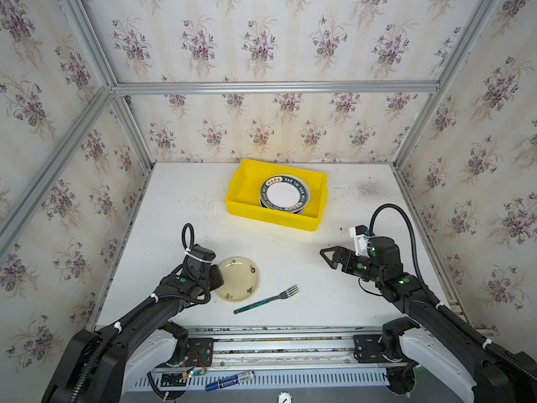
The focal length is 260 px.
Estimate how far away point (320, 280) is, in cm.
89.0
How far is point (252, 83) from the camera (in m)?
1.016
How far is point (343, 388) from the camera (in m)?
0.700
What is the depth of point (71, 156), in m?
0.732
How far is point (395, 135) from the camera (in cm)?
119.2
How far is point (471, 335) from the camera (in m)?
0.473
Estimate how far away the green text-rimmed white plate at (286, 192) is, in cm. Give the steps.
Edge pixels: (261, 187), (310, 197)
Real size ~ 19.6 cm
Apparent size = sqrt((310 - 261)**2 + (197 - 187)**2) = 50 px
Depth = focal length * real size / apparent size = 260 * 19.6 / 50 = 101.9 cm
